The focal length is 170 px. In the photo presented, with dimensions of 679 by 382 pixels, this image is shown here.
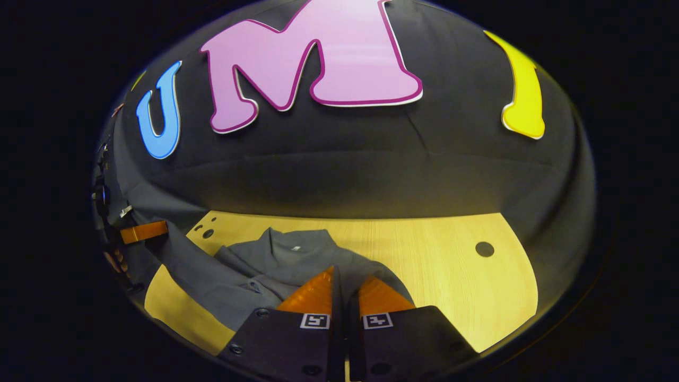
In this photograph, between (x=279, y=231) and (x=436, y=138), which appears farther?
(x=279, y=231)

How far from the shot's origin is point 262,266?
34.1 cm

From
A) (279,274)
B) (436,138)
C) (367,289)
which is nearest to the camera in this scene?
(367,289)

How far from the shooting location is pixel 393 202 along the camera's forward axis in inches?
14.81

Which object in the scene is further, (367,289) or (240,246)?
(240,246)

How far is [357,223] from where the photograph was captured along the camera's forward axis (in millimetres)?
449

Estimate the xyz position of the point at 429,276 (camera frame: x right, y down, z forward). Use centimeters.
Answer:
(17.6, 18.3, 26.9)

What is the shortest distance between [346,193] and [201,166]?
39.6cm

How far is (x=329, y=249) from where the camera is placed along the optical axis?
1.205 feet

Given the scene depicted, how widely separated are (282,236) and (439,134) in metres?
0.436

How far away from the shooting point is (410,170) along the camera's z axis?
0.947 ft

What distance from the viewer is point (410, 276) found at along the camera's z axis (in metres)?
0.281

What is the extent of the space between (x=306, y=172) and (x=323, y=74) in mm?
206

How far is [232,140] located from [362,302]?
1.156 feet

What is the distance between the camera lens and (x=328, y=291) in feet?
0.325

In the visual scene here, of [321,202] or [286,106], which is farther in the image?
[321,202]

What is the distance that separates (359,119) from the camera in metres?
0.224

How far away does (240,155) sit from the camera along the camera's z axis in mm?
301

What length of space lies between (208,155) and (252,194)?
17.4 centimetres

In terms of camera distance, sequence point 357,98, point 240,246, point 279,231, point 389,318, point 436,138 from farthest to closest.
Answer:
point 279,231
point 240,246
point 436,138
point 357,98
point 389,318

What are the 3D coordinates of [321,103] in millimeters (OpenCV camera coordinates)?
(-28, -148, 210)

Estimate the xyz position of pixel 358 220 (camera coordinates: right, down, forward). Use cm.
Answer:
(4.9, 7.8, 45.7)

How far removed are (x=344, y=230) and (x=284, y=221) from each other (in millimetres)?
196
